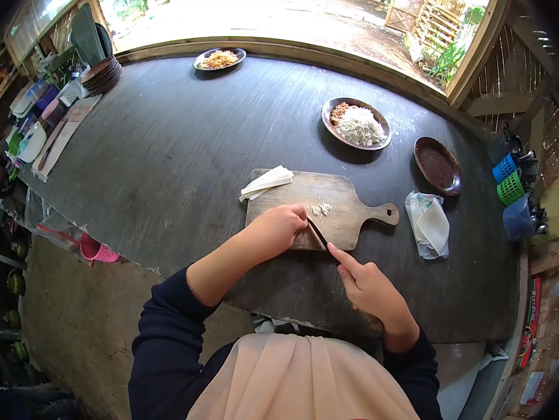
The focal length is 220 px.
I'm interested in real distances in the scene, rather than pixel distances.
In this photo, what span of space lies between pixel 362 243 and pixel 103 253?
5.025 feet

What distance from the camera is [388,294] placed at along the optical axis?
27.4 centimetres

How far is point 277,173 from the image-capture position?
0.428 m

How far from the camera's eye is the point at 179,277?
0.298 metres

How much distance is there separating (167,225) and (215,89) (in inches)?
17.24

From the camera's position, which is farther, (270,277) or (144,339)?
(270,277)

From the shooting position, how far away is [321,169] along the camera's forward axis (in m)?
0.462

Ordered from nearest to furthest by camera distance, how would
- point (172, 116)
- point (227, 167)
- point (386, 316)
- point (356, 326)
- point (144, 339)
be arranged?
point (144, 339) < point (386, 316) < point (356, 326) < point (227, 167) < point (172, 116)

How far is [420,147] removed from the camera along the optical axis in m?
0.494

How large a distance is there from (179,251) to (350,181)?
377 mm

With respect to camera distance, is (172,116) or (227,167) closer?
(227,167)

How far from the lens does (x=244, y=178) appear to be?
0.443 metres

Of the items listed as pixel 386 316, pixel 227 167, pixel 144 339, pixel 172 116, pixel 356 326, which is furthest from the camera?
pixel 172 116

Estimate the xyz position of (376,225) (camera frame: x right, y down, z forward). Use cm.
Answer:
(20.4, 3.1, 41.8)

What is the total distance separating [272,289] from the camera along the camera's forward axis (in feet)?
1.190

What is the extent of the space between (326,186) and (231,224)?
0.669 feet

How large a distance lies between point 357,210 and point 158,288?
0.395 m

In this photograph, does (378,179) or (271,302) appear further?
(378,179)

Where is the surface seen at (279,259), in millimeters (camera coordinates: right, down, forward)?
(1, 90, 385)

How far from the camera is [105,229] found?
15.05 inches

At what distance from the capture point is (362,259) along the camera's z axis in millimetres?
394

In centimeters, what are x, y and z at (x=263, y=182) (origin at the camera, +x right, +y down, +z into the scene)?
(-3.2, -5.5, 41.7)

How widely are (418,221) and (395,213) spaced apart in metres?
0.064
